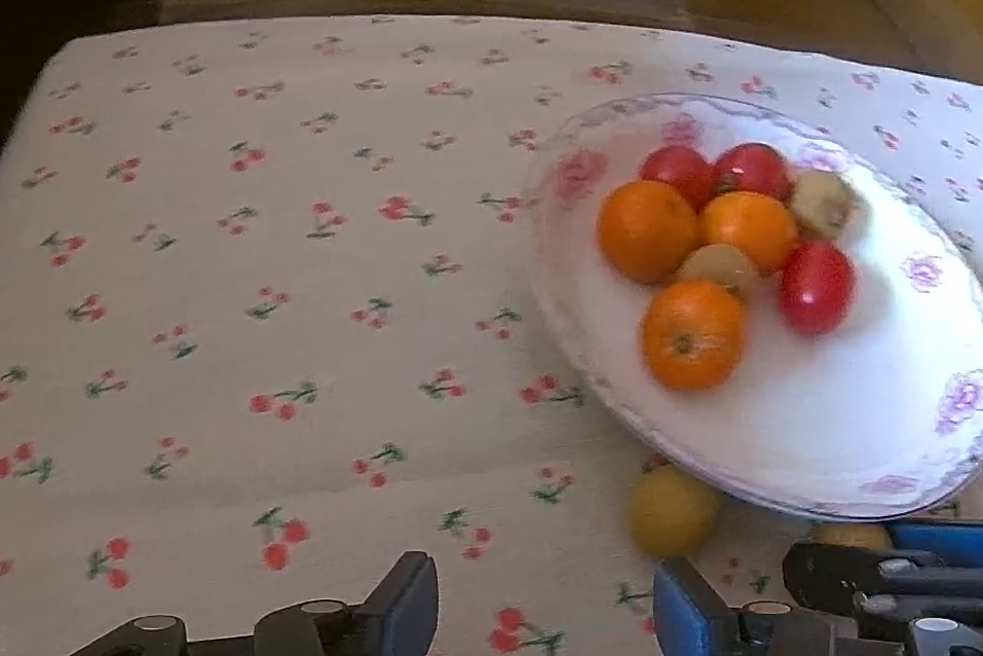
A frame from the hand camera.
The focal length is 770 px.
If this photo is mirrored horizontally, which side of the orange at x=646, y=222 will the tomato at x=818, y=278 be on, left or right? left
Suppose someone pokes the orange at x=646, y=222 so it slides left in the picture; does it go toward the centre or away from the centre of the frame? toward the centre
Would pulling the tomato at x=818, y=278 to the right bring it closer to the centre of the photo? no
